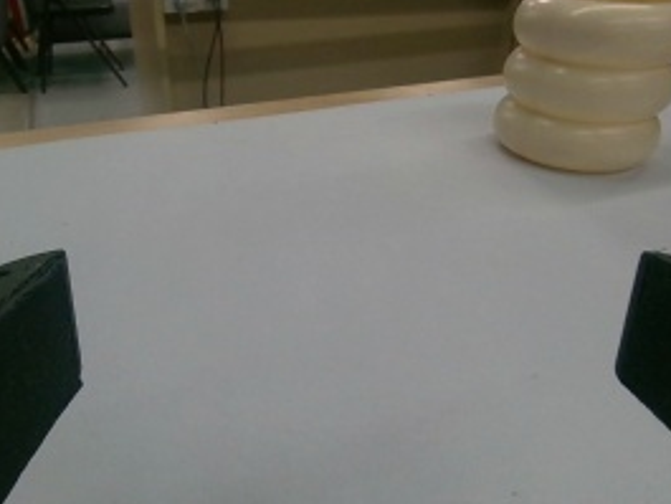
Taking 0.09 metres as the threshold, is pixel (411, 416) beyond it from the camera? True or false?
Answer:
true
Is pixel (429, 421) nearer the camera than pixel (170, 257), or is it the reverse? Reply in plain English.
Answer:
It's pixel (429, 421).
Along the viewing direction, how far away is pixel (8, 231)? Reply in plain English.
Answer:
Estimated at 0.277 metres.
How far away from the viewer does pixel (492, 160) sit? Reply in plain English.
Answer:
Its depth is about 0.386 metres.
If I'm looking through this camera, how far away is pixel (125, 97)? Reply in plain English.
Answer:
Pixel (125, 97) sits about 2.897 metres away.
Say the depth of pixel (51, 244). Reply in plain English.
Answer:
Approximately 0.267 metres.
